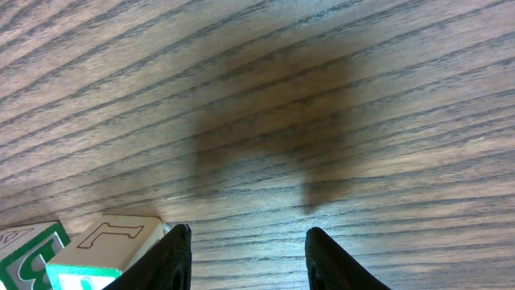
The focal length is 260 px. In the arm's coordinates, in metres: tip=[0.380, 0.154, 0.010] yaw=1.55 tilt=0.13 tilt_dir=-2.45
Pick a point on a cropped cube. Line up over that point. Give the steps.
Cropped cube: pixel (30, 242)
Spot straight below the gripper: (258, 214)
Gap right in the image ~ -0.096 m
Gap up in the image ~ -0.012 m
Image right, in the arm's axes = (cos(yaw), sin(yaw)) = (cos(1.55), sin(1.55)) = (0.021, 1.000)
Image up, in the arm's axes = (-sin(yaw), cos(yaw)) = (-1.000, 0.021)
Move = gap right * image right + gap up * image up = -0.096 * (0.021, 1.000) + (-0.012) * (-1.000, 0.021) = (0.010, -0.096) m
New position = tip + move = (0.380, 0.154) + (0.010, -0.096) = (0.390, 0.058) m
Distance to move = sqrt(0.010**2 + (-0.096)**2) = 0.097 m
Lined up before moving (within 0.02 m)? 0.097 >= 0.02, so no
